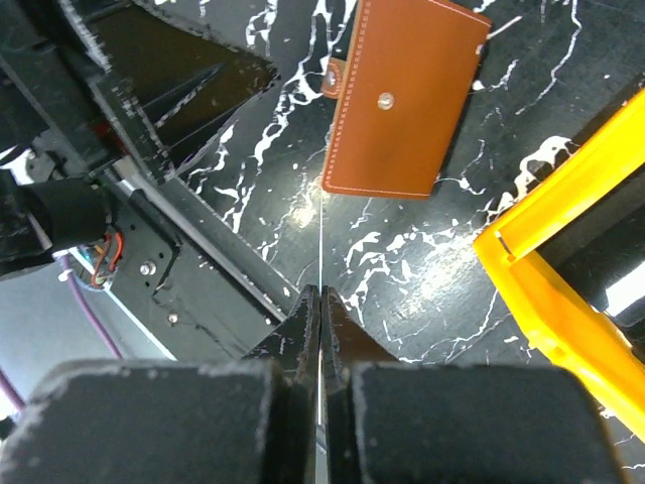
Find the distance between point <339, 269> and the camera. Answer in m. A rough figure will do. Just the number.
0.30
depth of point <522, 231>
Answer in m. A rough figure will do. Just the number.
0.21
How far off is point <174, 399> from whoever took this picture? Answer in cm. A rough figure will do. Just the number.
3
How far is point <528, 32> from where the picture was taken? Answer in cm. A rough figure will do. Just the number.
21
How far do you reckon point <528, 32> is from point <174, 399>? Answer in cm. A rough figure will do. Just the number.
25
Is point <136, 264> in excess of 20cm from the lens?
Yes
